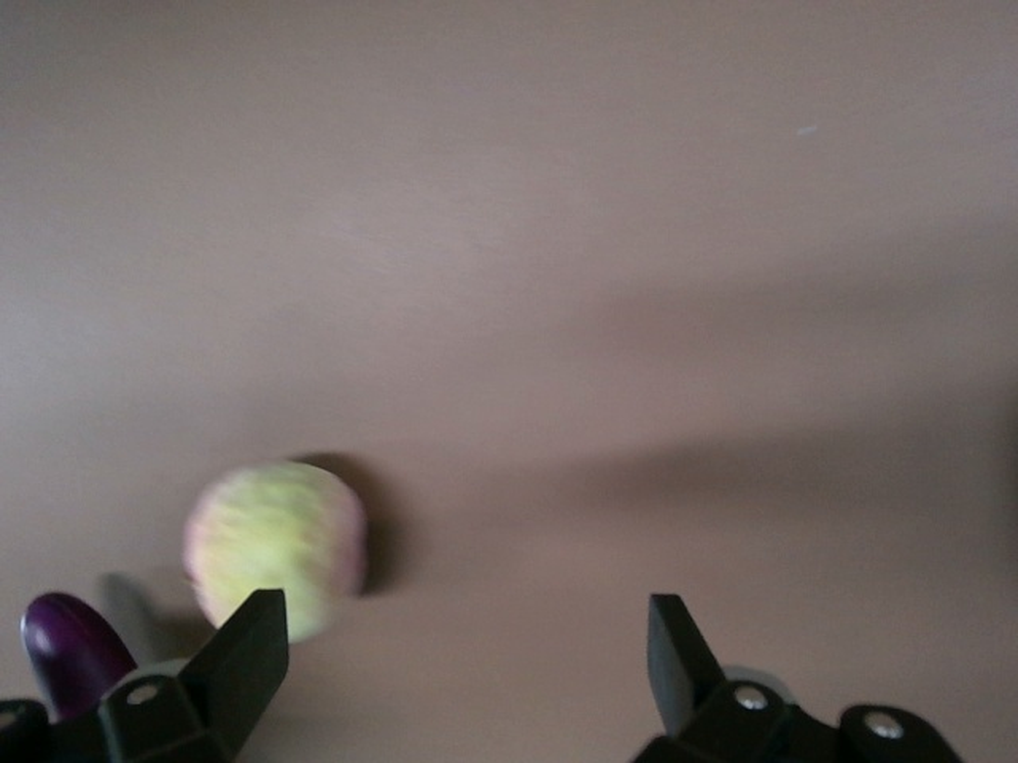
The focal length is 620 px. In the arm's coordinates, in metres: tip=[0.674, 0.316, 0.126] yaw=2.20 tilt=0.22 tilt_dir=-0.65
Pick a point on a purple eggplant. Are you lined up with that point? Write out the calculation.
Purple eggplant: at (80, 655)
Spot straight below the gripper: (546, 461)
Offset right in the image: about -0.216 m
Offset up in the image: about -0.089 m
Image right, in the arm's axes = (cos(yaw), sin(yaw)) = (cos(2.20), sin(2.20)) = (-0.589, 0.808)
Image up, in the arm's axes = (-sin(yaw), cos(yaw)) = (-0.808, -0.589)
Move = offset right * image right + offset up * image up = -0.216 * (-0.589, 0.808) + (-0.089) * (-0.808, -0.589) = (0.199, -0.122) m
Goal = tip + move = (0.674, 0.316) + (0.199, -0.122) = (0.873, 0.194) m
Distance to move = sqrt(0.199^2 + (-0.122)^2) = 0.233 m
Lined up (within 0.02 m)? 0.233 >= 0.02, so no
